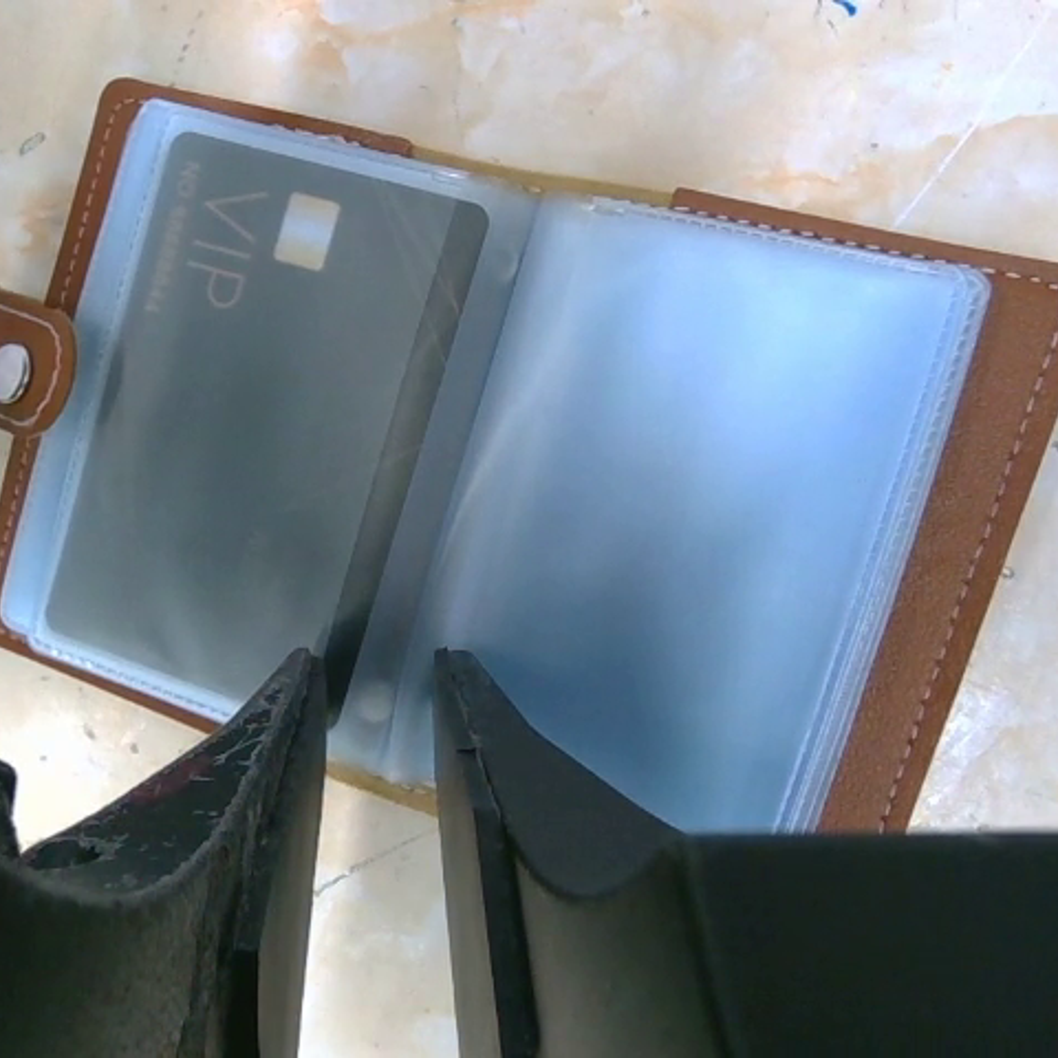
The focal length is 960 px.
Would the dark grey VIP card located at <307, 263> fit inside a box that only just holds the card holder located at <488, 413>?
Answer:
yes
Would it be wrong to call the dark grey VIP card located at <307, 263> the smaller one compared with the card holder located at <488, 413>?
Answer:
no
